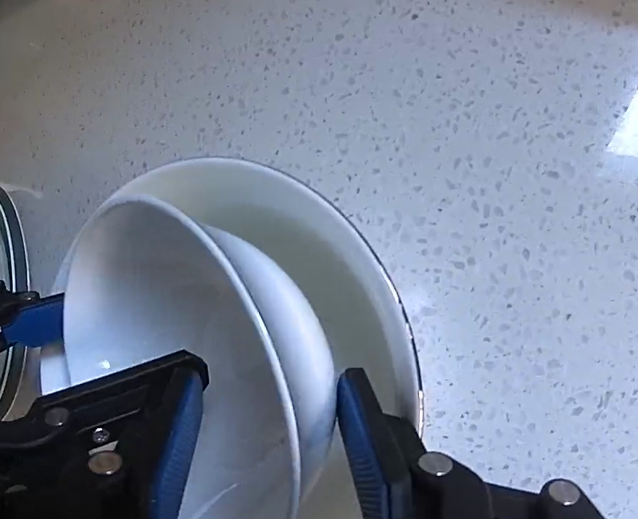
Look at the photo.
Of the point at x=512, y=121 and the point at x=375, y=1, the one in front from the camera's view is the point at x=512, y=121.
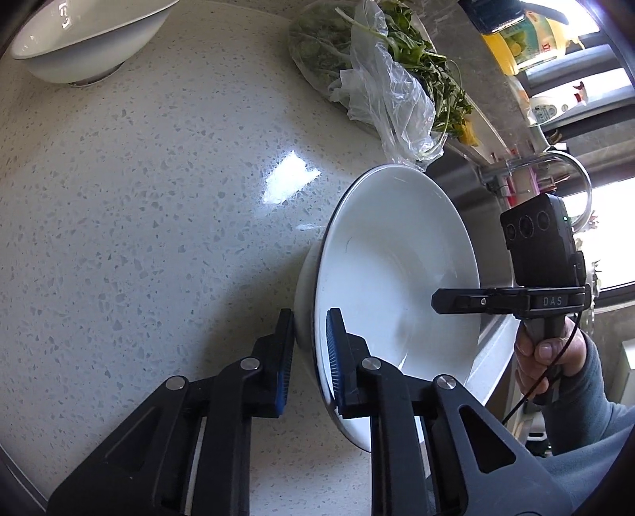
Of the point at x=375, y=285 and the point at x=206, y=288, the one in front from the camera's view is the point at x=206, y=288.
